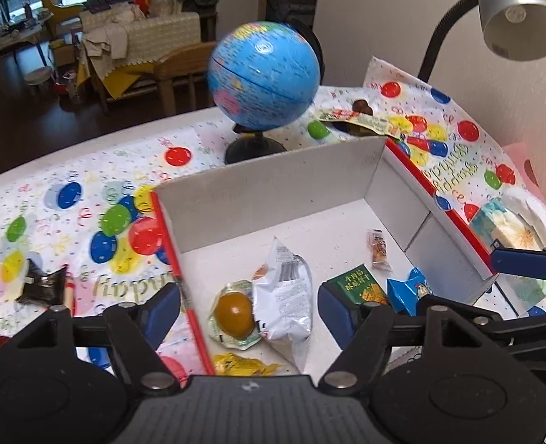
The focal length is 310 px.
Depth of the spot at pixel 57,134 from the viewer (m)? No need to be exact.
1.59 m.
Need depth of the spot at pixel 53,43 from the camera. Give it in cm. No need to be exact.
238 cm.
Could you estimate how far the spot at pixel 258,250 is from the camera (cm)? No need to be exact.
36 cm.
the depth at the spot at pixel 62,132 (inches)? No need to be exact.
63 in.
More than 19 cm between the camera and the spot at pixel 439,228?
Yes.
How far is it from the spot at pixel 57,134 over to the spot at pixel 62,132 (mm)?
34 mm.
